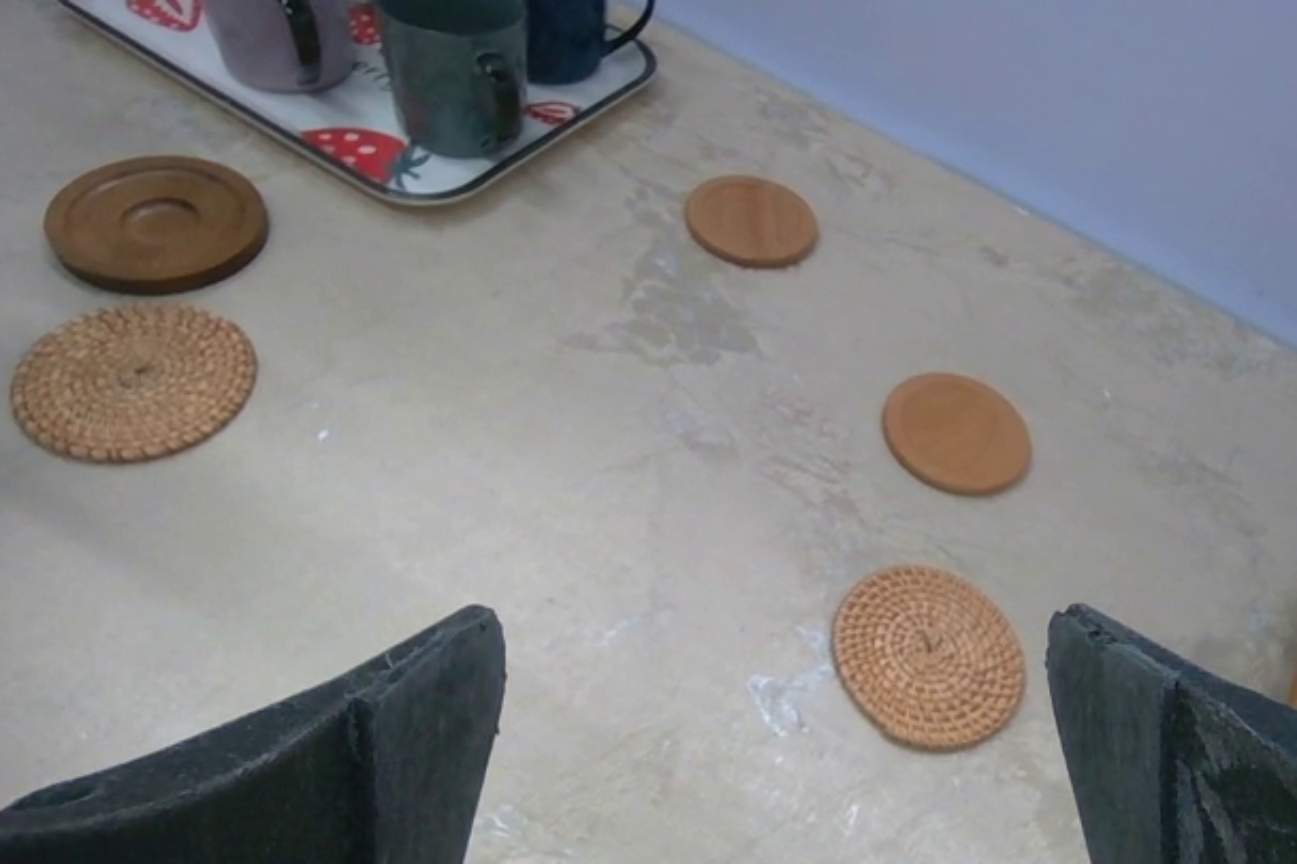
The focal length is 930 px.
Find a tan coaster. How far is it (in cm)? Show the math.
Pixel: (929, 656)
Edge pixels: (857, 585), (1000, 728)
Apparent size = sqrt((1000 - 857)^2 + (728 - 585)^2) = 202 px
Physical size ≈ 9.9 cm
Distance from the camera = focal length * physical size / apparent size = 930 * 9.9 / 202 = 45.6 cm
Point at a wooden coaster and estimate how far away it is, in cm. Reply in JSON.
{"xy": [154, 222], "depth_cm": 52.6}
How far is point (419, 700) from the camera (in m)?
0.114
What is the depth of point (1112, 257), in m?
0.688
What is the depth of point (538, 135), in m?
0.634
